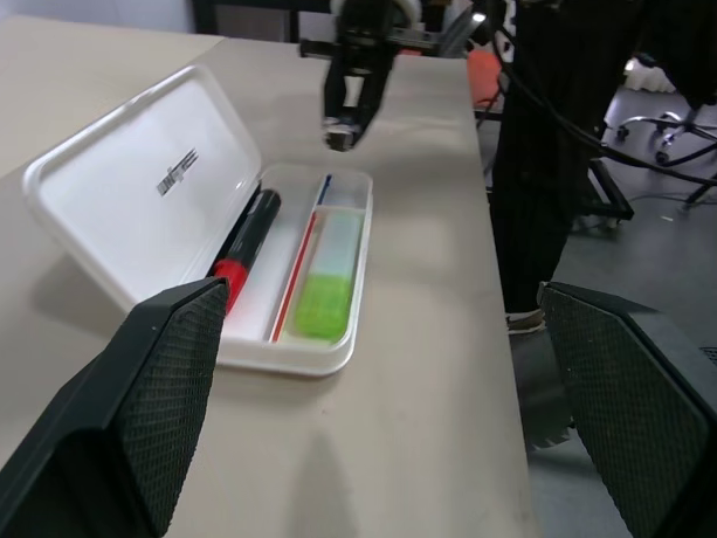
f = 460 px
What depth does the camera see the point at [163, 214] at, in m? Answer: 0.238
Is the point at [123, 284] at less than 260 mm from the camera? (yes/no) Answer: yes
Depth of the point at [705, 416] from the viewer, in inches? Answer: 2.3
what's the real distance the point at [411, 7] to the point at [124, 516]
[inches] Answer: 12.8
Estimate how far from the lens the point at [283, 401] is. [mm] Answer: 209
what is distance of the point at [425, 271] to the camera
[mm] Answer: 285
